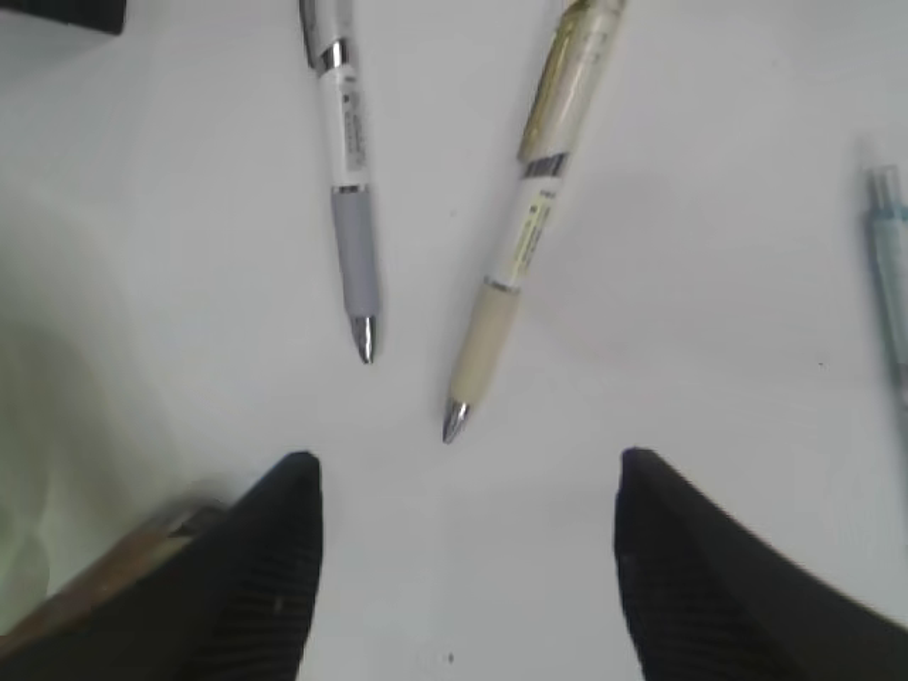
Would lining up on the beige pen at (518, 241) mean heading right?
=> Yep
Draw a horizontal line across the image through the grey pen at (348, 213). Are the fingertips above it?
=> Nope
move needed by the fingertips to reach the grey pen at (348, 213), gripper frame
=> 3.6 cm to the left; 2.6 cm up; 11.0 cm forward
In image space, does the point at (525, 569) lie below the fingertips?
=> Yep
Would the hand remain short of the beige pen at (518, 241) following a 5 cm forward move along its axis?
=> Yep
